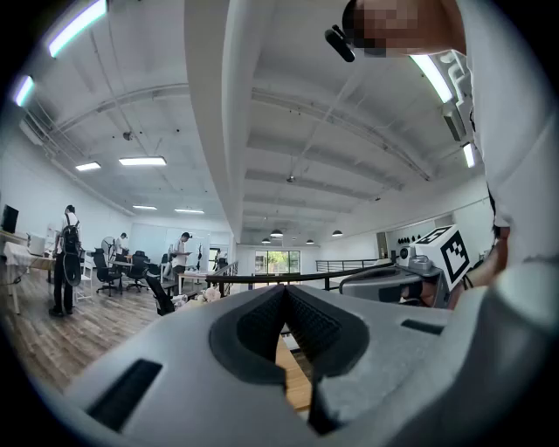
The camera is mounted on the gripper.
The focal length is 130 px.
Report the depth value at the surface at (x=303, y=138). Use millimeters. 2563 mm.
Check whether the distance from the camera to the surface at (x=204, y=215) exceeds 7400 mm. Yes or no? no
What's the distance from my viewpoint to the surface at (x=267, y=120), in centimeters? Estimated at 212.9 cm.
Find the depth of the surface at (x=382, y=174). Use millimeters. Close to 3565 mm.
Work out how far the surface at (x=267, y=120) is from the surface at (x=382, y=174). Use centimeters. Approximately 386.2 cm.
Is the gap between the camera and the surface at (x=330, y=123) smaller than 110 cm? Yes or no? no
